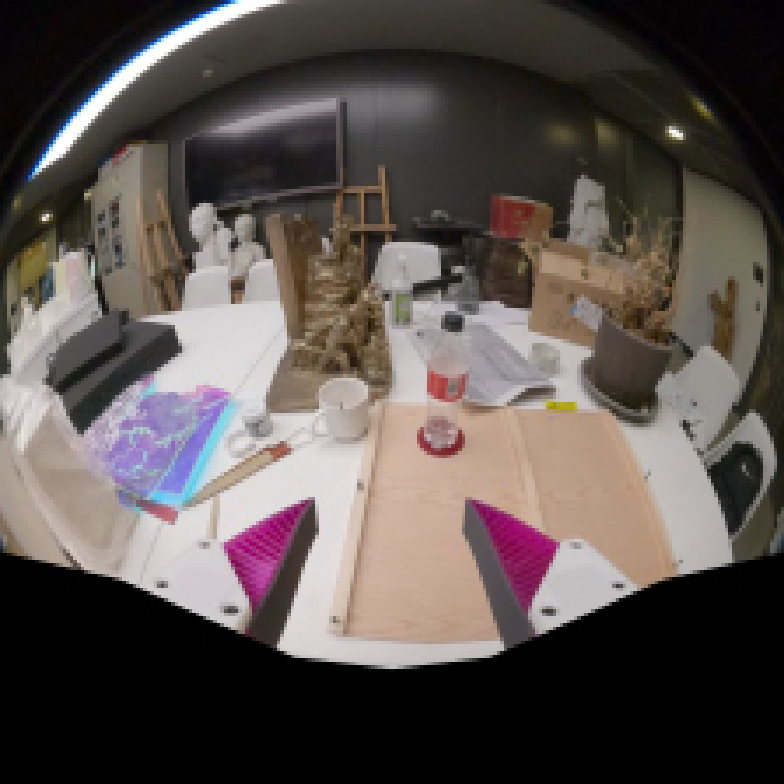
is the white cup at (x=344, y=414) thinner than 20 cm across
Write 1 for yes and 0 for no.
1
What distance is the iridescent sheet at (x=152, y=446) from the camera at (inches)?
~18.4 in.
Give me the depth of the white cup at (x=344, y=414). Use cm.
~50.0 cm.
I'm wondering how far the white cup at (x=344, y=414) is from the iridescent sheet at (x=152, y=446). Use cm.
~42.0 cm.
